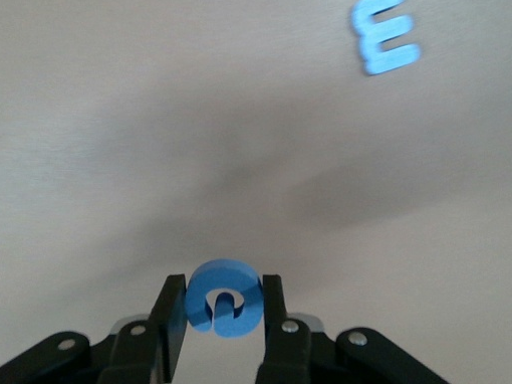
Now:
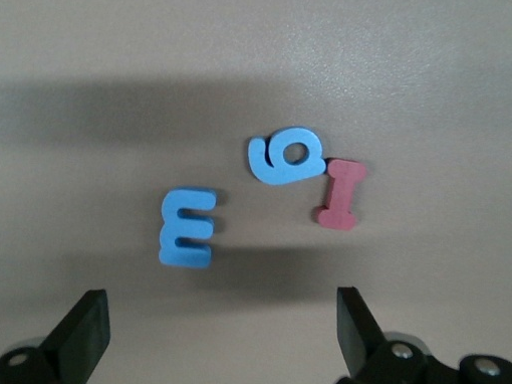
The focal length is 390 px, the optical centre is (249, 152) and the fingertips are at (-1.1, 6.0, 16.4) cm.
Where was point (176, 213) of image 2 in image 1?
[370, 19]
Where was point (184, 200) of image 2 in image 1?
[373, 3]
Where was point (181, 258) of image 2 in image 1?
[390, 61]
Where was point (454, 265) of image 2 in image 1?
out of view
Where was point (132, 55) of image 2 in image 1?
out of view
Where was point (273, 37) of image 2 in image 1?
out of view
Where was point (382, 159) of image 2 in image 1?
out of view
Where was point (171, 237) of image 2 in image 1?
[373, 46]
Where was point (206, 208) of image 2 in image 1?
[397, 2]
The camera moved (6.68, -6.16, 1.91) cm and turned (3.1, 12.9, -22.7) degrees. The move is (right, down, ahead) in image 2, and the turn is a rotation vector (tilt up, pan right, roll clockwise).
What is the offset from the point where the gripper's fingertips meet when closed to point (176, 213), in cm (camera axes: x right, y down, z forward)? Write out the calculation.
In image 1: (370, 19)
Lens distortion: small
Without the rotation = (370, 19) rotated by (-3.1, -12.9, 22.7) degrees = (314, 84)
Shift in x = 314 - 176 = 138 px
Pixels from centre = 314 - 249 = 65 px
Depth = (focal length * move right - pixels from centre * move ahead) / shift = (390 * 6.68 - 65 * 1.91) / 138 = (2605.2 - 124.15) / 138 = 2481.05 / 138 = 18.0 cm
Right of the camera = (x - centre x) * depth / focal length = (176 - 249) * 18.0 / 390 = -3.4 cm
Down from the camera = (y - centre y) * depth / focal length = (213 - 152) * 18.0 / 390 = 2.8 cm
Offset = (right, down, depth) - fingertips = (-3.4, 2.8, 18.0) - (-1.1, 6.0, 16.4) = (-2.3, -3.2, 1.6) cm
Between the fingers? no
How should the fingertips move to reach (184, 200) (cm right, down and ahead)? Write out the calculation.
In image 1: (373, 3)
Lens distortion: small
Without the rotation = (373, 3) rotated by (-3.1, -12.9, 22.7) degrees = (322, 72)
Shift in x = 322 - 184 = 138 px
Pixels from centre = 322 - 249 = 73 px
Depth = (focal length * move right - pixels from centre * move ahead) / shift = (390 * 6.68 - 73 * 1.91) / 138 = (2605.2 - 139.43) / 138 = 2465.77 / 138 = 17.9 cm
Right of the camera = (x - centre x) * depth / focal length = (184 - 249) * 17.9 / 390 = -3.0 cm
Down from the camera = (y - centre y) * depth / focal length = (200 - 152) * 17.9 / 390 = 2.2 cm
Offset = (right, down, depth) - fingertips = (-3.0, 2.2, 17.9) - (-1.1, 6.0, 16.4) = (-1.9, -3.8, 1.5) cm
Between the fingers? no
